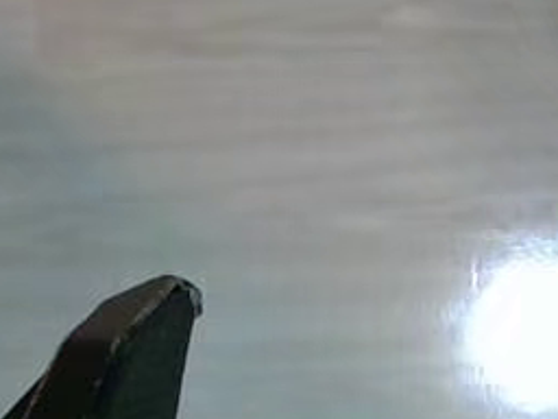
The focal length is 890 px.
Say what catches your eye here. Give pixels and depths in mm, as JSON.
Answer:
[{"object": "pale wood-grain floor", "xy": [341, 38], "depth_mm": 624}]

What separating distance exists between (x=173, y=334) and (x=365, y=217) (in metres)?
0.55

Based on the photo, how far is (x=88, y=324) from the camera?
3.74 inches

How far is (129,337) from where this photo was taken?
92mm

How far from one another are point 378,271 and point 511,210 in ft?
0.35

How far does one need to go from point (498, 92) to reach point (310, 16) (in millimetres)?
143

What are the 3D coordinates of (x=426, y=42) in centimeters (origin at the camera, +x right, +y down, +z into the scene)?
(10.3, -11.7, 61.1)

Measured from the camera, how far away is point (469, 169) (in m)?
0.62

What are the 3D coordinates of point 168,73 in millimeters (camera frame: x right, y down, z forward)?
(-80, -101, 669)

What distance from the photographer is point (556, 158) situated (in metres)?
0.61

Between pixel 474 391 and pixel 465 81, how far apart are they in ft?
0.77

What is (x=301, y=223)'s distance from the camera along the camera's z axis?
2.178ft

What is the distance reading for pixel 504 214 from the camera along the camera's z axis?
62.7 centimetres

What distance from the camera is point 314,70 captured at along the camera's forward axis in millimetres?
634

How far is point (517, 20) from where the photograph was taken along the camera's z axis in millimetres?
593
